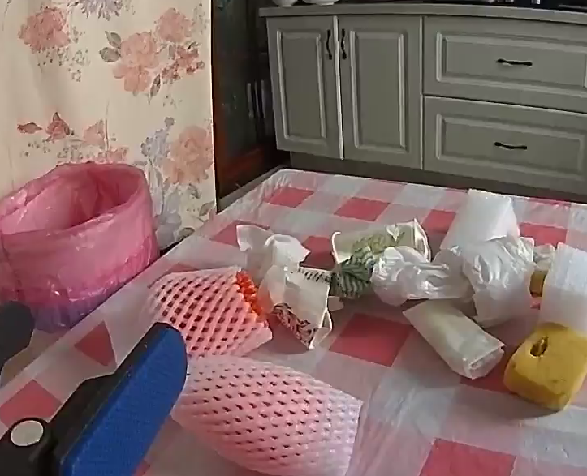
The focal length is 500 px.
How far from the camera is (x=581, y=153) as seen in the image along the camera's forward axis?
1603mm

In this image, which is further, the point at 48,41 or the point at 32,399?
the point at 48,41

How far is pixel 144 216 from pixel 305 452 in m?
0.37

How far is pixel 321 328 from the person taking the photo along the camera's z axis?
426 mm

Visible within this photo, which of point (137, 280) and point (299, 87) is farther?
point (299, 87)

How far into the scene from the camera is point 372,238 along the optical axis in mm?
500

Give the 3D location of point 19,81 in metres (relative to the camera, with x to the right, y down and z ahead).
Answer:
(-0.433, -0.220, 0.662)

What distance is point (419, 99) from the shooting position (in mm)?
1902

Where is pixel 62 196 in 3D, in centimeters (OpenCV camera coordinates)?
(-34.2, -5.1, 67.8)

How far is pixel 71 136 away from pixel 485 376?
70.2 centimetres

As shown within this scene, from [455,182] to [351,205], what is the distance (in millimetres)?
1459

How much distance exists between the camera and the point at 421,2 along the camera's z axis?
171.3cm

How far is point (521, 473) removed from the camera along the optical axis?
27.9 cm

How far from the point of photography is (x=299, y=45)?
2109mm

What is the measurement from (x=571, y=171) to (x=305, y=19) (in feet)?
4.23

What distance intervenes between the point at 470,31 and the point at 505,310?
158.7 centimetres

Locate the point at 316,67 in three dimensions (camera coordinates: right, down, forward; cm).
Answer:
(8.5, -74.4, 211.5)

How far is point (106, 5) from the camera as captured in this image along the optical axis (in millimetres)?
744

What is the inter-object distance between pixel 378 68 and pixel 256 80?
796 mm

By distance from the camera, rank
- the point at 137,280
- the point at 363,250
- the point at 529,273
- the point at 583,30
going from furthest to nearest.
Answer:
1. the point at 583,30
2. the point at 137,280
3. the point at 363,250
4. the point at 529,273

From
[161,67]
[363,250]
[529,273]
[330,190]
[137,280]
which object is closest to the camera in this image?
[529,273]

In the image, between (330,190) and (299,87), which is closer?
(330,190)

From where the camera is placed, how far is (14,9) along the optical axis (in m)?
0.62
